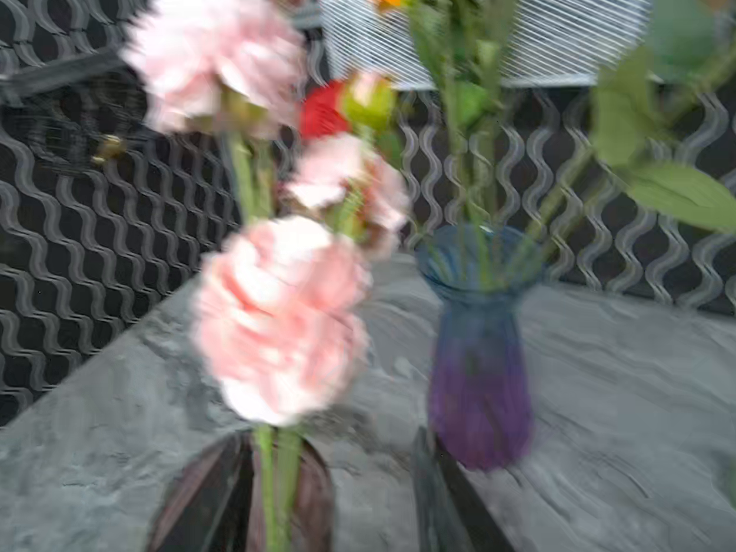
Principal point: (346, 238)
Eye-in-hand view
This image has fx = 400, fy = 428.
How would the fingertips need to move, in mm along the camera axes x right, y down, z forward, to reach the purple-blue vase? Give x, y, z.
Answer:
(139, 111, 288)
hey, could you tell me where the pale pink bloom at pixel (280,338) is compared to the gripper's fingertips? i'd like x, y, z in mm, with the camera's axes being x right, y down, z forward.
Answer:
(-21, -15, 50)
